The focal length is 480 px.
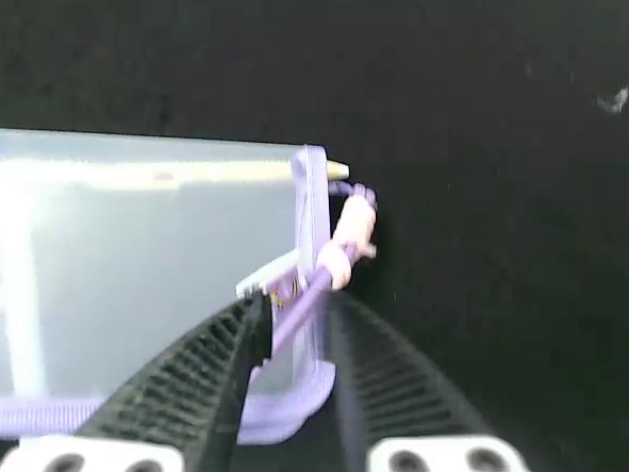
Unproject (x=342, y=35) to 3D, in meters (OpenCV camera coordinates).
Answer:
(0.016, -0.114, 0.274)

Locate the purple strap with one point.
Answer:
(303, 287)

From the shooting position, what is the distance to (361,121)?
0.258 meters

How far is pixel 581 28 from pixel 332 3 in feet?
0.511

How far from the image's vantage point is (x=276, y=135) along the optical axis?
9.92 inches

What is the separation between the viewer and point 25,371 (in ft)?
0.653

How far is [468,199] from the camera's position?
24.8 cm

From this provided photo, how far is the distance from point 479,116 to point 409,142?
4.5 cm

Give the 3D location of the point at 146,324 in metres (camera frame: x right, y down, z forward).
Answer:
(-0.073, 0.038, 0.209)

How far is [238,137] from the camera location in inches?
9.85

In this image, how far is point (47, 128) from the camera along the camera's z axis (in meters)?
0.244

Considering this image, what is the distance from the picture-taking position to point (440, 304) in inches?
8.85

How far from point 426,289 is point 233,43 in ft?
0.555

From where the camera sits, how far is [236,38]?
26.9cm

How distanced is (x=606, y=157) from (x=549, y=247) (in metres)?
0.068
